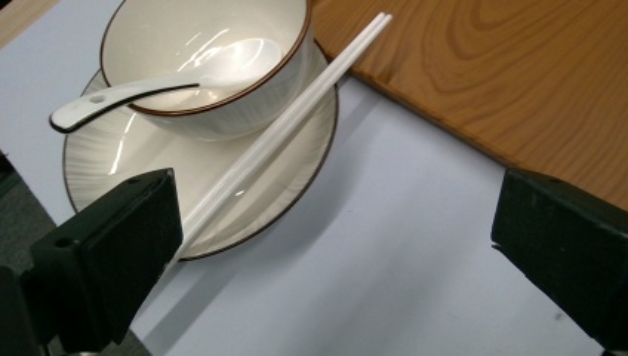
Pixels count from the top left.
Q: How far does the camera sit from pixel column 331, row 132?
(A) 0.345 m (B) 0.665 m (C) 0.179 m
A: C
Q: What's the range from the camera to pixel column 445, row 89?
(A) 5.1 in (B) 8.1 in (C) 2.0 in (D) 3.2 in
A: B
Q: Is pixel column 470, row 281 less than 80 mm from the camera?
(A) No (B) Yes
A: A
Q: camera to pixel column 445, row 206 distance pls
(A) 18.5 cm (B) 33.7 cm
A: A
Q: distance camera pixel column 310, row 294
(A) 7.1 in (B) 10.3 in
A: A
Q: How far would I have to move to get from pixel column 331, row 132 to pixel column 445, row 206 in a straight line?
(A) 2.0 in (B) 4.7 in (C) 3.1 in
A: C
